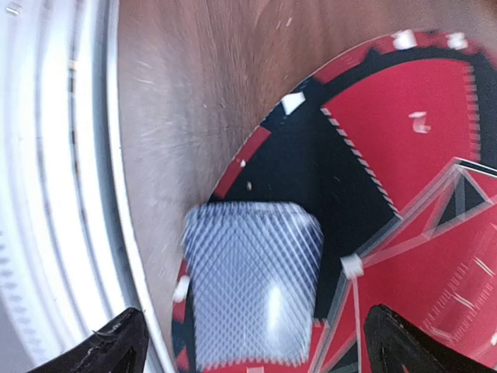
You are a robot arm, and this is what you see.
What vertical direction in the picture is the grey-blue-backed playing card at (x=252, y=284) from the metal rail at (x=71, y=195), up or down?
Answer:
down
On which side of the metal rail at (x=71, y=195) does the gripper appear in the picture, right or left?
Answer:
right
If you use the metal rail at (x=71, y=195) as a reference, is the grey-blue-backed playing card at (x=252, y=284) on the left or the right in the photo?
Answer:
right
